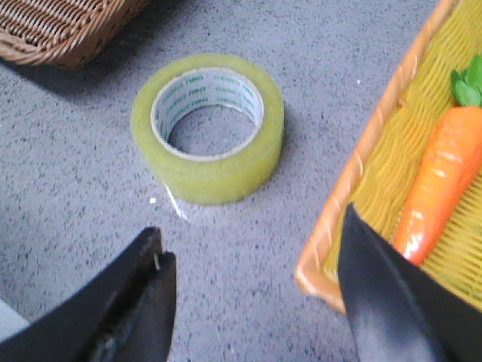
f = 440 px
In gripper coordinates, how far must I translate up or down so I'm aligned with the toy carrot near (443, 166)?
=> It's 6 centimeters down.
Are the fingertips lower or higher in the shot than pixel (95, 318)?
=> The fingertips are higher in the shot.
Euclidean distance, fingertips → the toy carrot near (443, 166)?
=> Estimated at 23 centimeters.
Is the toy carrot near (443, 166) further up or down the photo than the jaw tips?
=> In the photo, the toy carrot near (443, 166) appears further up.
